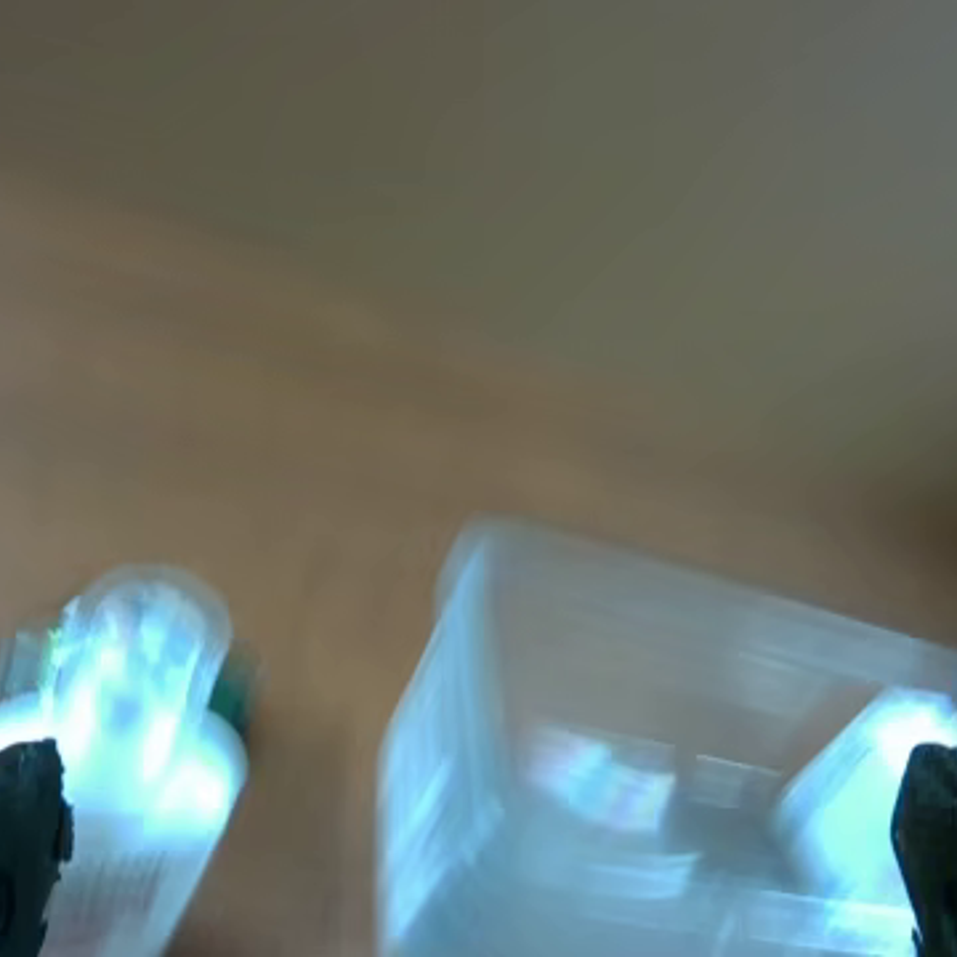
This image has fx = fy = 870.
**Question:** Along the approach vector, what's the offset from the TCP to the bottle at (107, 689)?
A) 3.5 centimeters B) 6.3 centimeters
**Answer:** B

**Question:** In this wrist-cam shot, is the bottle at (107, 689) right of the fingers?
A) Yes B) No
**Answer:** B

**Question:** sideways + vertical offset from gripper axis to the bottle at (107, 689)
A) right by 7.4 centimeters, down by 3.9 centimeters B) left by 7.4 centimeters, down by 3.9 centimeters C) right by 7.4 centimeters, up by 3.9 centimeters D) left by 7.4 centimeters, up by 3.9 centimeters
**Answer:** B

